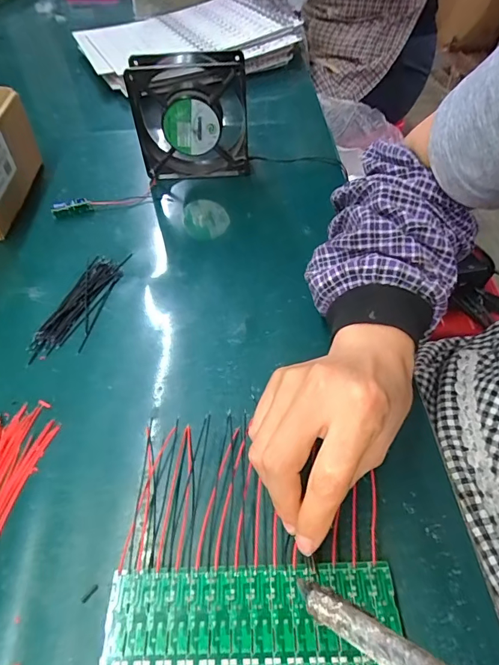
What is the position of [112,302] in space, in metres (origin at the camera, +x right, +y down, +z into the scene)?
(-0.124, -0.027, 0.382)

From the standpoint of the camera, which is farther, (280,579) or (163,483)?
(163,483)

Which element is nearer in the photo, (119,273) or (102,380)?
(102,380)

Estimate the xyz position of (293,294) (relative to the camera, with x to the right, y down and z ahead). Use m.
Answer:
(0.040, -0.034, 0.380)

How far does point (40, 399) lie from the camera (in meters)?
0.322

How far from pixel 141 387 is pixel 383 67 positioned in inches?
36.01

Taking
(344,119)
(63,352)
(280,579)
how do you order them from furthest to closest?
(344,119)
(63,352)
(280,579)

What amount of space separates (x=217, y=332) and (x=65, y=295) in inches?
5.87

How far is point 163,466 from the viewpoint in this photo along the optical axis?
28.5 cm

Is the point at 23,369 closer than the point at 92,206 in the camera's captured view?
Yes

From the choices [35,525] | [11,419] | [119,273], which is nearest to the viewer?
[35,525]

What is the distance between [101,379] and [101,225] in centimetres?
19.8

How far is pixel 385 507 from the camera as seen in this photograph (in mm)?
261

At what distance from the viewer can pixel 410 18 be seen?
870mm

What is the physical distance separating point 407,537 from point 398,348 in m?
0.113

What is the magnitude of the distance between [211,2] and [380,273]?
0.765 m

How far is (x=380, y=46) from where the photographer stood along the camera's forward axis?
0.889 metres

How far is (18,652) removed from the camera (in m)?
0.224

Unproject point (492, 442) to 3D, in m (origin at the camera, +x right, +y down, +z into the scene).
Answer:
(0.183, 0.083, 0.319)

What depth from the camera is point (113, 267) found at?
1.334ft

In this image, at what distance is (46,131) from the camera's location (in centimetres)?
54.5

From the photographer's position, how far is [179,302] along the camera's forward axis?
0.379 meters

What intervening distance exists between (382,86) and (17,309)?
2.963 feet
